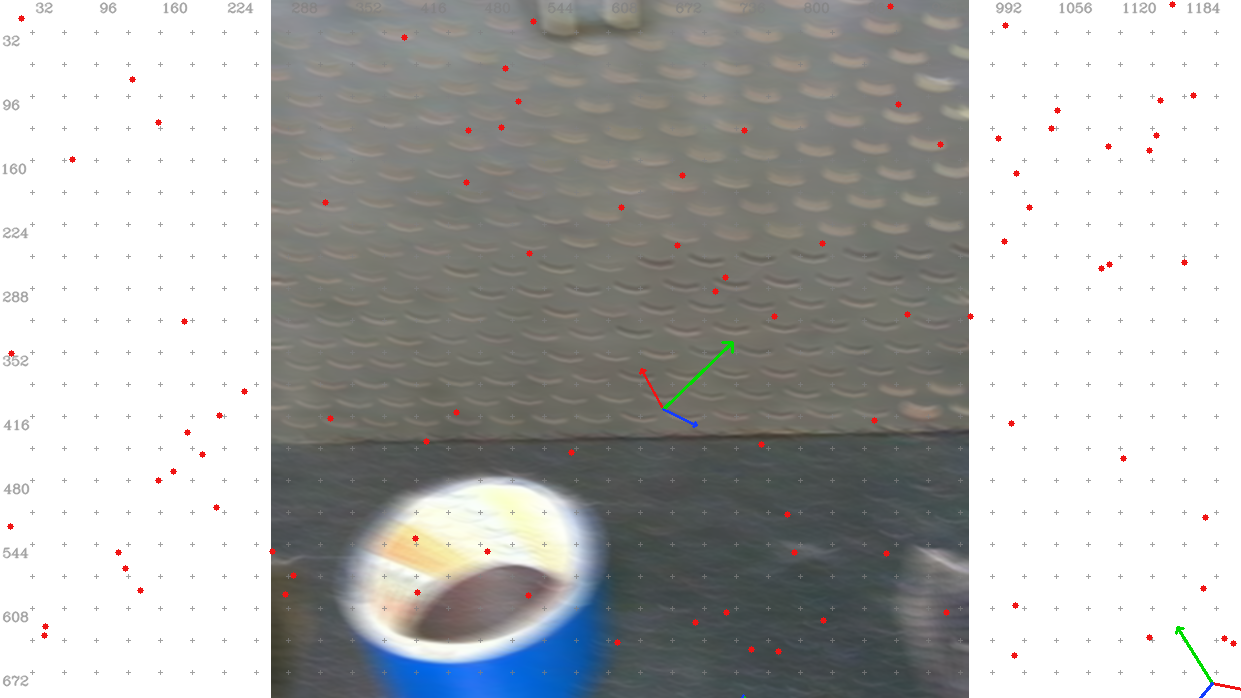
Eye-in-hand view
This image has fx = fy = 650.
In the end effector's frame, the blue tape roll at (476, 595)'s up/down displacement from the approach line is 0.153 meters down.
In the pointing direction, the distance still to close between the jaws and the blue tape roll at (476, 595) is 0.130 meters.
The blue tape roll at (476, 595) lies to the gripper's left.
